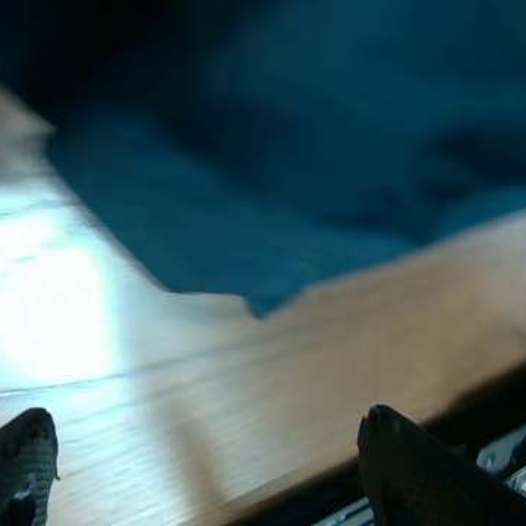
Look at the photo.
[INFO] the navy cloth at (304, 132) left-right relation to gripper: Right
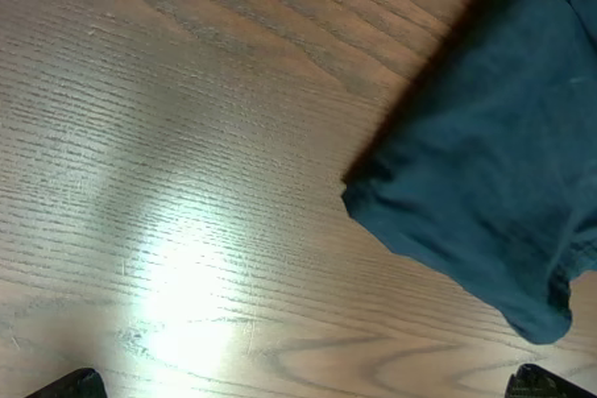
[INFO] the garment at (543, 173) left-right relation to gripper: Right
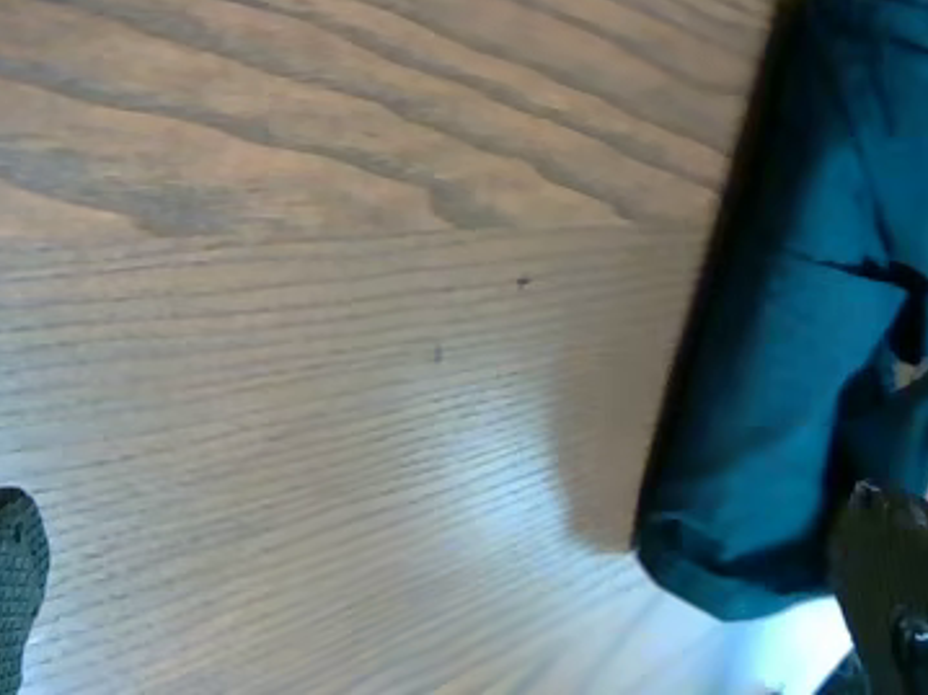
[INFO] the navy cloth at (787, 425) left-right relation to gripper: Right
